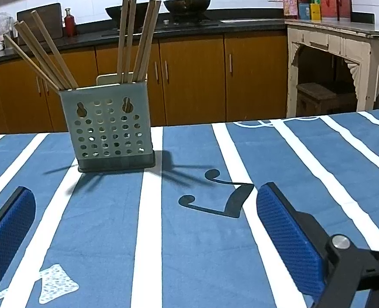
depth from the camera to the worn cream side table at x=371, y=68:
74.1 cm
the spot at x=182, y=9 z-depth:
150.8 cm
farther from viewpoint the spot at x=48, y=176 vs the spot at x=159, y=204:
the spot at x=48, y=176
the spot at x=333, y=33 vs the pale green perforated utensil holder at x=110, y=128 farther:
the spot at x=333, y=33
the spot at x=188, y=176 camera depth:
40.2 cm
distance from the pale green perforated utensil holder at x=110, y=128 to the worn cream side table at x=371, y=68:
87.8 cm
